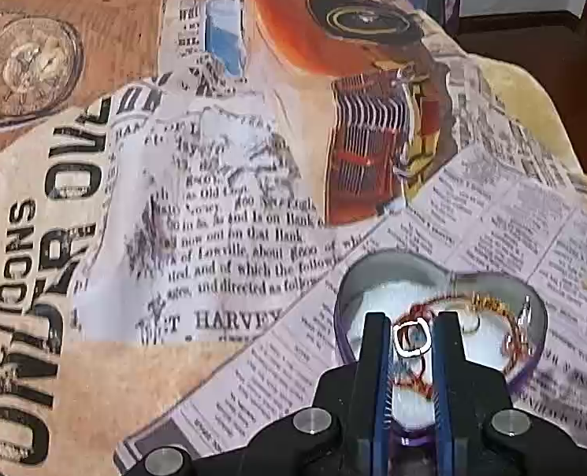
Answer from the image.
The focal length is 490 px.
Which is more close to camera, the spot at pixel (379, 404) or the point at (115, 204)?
Between the point at (115, 204) and the spot at pixel (379, 404), the nearer to the camera turns out to be the spot at pixel (379, 404).
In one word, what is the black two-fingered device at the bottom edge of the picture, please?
Gripper
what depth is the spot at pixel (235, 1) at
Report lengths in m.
The range from the camera to the spot at pixel (235, 1) is 0.613 metres.
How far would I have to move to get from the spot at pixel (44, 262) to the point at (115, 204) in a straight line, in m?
The point at (115, 204) lies at a distance from the spot at pixel (44, 262) of about 0.059 metres.
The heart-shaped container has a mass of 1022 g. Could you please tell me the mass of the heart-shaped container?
1022 g
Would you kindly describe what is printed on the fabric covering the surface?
Newspaper-style text and pictures
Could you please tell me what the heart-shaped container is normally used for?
Holding small items
